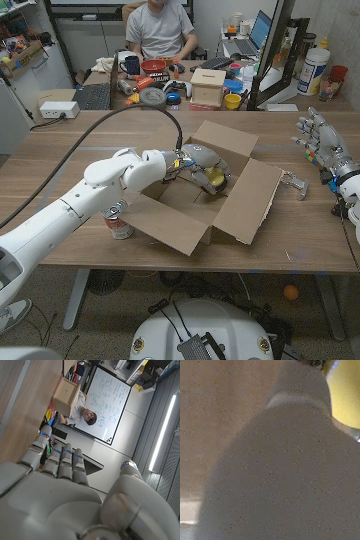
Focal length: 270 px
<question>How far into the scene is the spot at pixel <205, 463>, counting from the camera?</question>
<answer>15.4 cm</answer>
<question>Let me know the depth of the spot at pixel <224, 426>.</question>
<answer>16.5 cm</answer>
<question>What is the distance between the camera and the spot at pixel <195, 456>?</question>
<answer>15.3 cm</answer>
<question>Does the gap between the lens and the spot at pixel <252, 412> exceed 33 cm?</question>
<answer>No</answer>
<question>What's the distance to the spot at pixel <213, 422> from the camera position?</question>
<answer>16.3 cm</answer>
